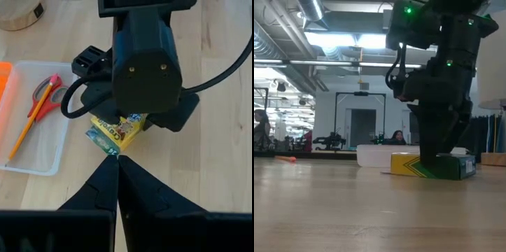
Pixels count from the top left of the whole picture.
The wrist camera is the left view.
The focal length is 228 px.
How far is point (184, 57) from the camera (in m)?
0.447
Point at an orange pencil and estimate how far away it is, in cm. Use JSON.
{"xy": [26, 129], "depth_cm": 41.5}
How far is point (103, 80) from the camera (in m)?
0.273
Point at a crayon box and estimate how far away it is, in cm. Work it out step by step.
Location: (117, 133)
Edges: (88, 137), (137, 133)
Apparent span = √((137 - 88)² + (137 - 133)²) = 49 px
Actual span ≈ 8.4 cm
Depth = focal length × actual span / apparent span = 228 × 8.4 / 49 = 39.1 cm
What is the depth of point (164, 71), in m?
0.182
